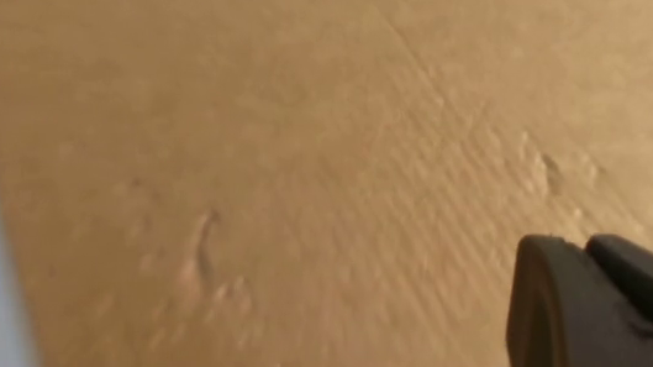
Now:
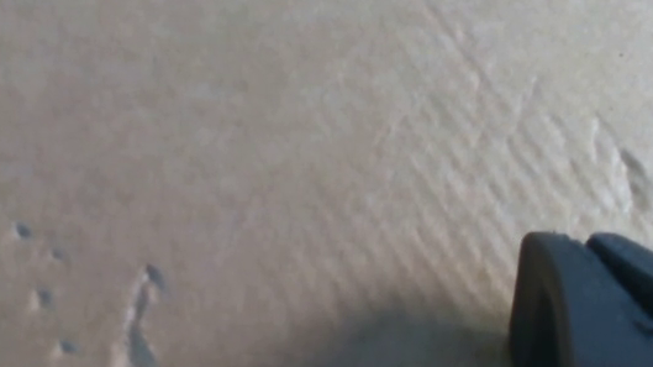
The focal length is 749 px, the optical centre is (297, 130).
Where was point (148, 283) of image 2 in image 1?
[210, 220]
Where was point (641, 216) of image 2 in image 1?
[553, 199]
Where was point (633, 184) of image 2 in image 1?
[549, 177]
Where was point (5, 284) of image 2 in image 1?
[120, 214]
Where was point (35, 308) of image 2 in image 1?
[136, 230]
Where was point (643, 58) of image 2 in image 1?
[565, 93]
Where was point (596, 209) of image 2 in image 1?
[520, 192]
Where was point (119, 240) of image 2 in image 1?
[193, 192]
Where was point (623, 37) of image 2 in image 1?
[551, 79]
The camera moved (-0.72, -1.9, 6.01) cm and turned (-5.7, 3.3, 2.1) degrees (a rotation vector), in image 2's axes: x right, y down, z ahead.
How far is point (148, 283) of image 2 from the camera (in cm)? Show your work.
Match in image 1: (210, 220)
Lens distortion: small
With the camera's turn undone = (210, 220) rotated by (5.7, -3.3, -2.1) degrees = (169, 149)
Parallax in y = 149 - 283 = -134 px
Pixels from centre = 149 - 130 = 19 px
Depth = (focal length * move down - pixels from centre * move ahead) / parallax = (749 * (-1.9) - 19 * 6.01) / (-134) = (-1423.1 - 114.19) / (-134) = -1537.29 / (-134) = 11.5 cm
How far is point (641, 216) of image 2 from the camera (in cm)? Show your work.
Match in image 1: (553, 199)
Lens distortion: small
With the camera's turn undone = (553, 199) rotated by (5.7, -3.3, -2.1) degrees = (506, 115)
Parallax in x = 506 - 641 = -135 px
Pixels from centre = 506 - 297 = 209 px
Depth = (focal length * move right - pixels from centre * move ahead) / parallax = (749 * (-0.72) - 209 * 6.01) / (-135) = (-539.28 - 1256.09) / (-135) = -1795.37 / (-135) = 13.3 cm
